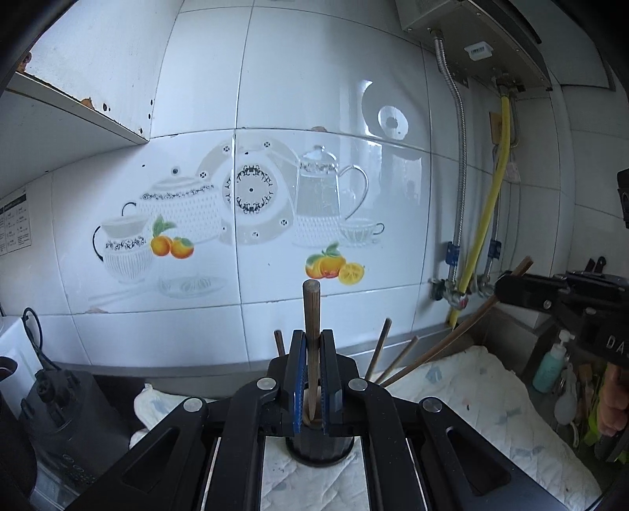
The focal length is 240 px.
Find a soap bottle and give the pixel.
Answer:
(552,364)

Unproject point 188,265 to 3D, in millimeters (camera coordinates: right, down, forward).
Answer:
(-177, -11, 305)

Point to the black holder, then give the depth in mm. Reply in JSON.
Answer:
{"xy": [319, 448], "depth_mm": 279}

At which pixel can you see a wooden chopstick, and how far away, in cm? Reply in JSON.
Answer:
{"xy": [311, 311], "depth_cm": 10.7}

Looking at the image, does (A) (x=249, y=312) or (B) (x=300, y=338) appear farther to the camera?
(A) (x=249, y=312)

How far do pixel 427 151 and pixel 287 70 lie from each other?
273 mm

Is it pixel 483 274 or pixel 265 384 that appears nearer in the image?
pixel 265 384

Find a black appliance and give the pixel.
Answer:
[55,425]

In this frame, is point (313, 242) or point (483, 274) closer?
point (313, 242)

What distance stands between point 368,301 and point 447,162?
1.022 ft

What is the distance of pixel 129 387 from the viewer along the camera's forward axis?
28.9 centimetres

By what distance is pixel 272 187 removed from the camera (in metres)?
0.31

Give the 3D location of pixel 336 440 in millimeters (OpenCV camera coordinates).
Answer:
(30, 233, 276)

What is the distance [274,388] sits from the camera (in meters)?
0.08

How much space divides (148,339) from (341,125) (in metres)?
0.45

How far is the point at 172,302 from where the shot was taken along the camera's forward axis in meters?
0.31

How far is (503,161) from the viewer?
0.31m

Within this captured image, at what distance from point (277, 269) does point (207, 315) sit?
0.13 meters

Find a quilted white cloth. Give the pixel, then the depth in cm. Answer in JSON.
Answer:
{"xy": [484, 397], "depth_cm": 37.8}

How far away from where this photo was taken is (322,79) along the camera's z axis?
0.906ft

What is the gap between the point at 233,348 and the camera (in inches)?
14.39

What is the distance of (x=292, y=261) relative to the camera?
13.86 inches
